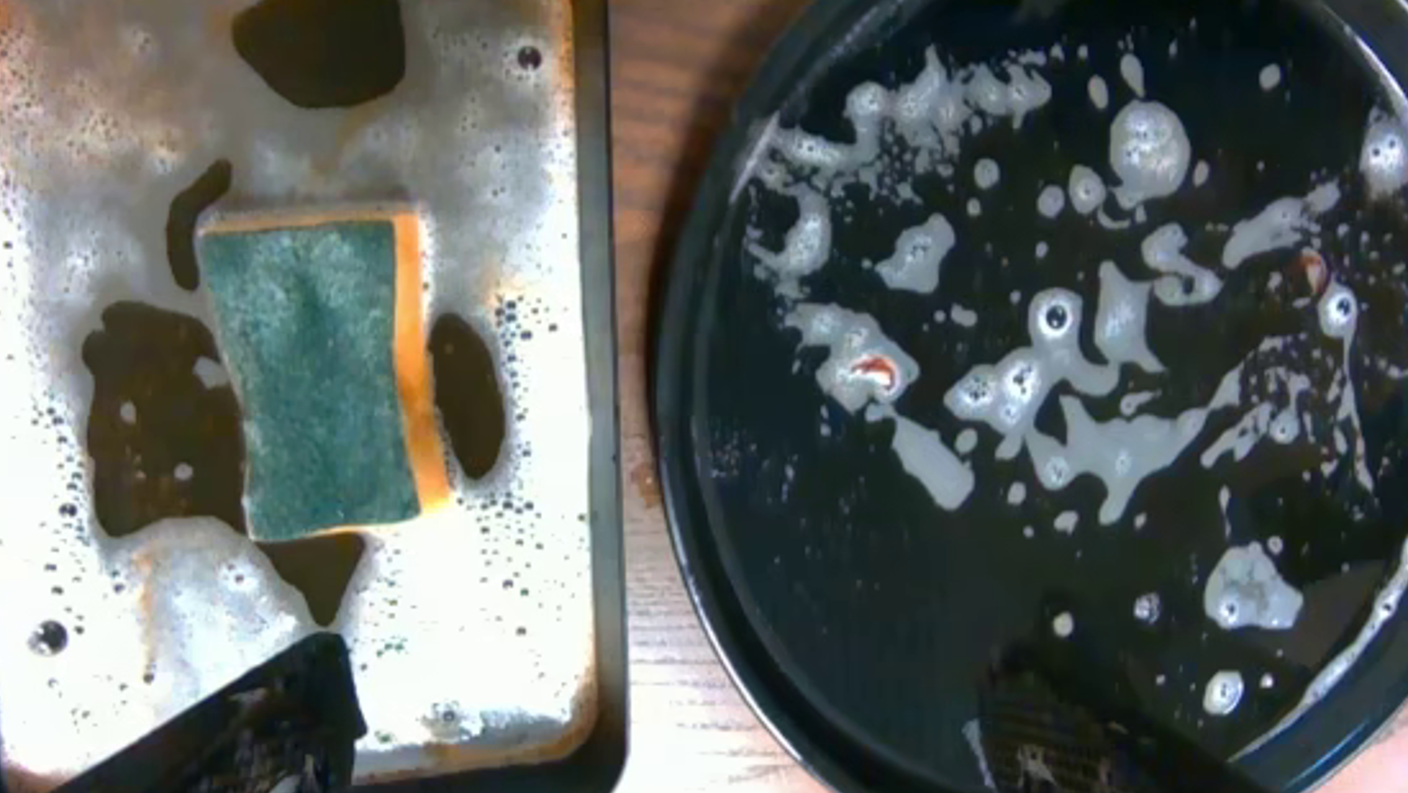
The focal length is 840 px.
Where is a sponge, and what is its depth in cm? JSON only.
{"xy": [309, 268], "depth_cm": 22.7}
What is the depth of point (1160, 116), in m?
0.305
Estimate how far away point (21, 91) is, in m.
0.227
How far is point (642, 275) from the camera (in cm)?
27.4
